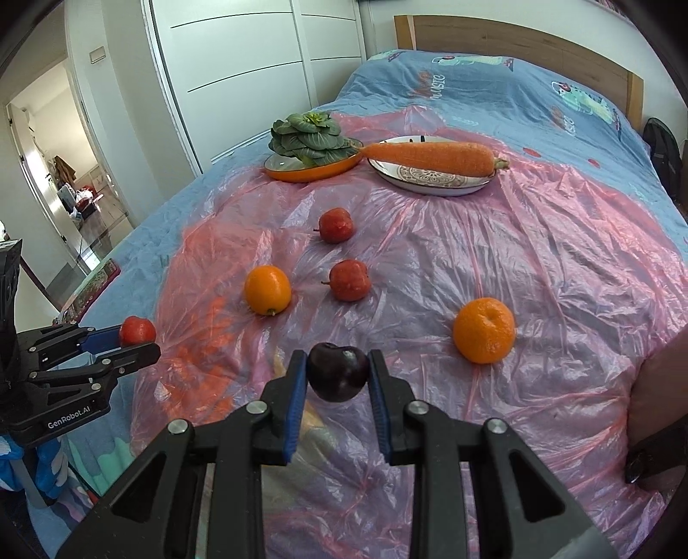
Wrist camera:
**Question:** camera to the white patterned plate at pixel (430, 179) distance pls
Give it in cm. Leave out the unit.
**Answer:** 31.3

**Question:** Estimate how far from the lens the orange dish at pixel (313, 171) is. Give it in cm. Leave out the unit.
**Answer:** 35.6

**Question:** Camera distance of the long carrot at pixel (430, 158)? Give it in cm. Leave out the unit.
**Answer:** 30.7

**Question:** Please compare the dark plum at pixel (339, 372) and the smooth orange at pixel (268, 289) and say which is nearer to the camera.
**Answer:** dark plum

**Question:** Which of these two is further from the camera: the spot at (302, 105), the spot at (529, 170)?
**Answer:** spot at (302, 105)

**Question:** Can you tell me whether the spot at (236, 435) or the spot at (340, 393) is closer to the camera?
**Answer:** spot at (236, 435)

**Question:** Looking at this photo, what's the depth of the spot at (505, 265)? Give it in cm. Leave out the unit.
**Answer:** 19.7

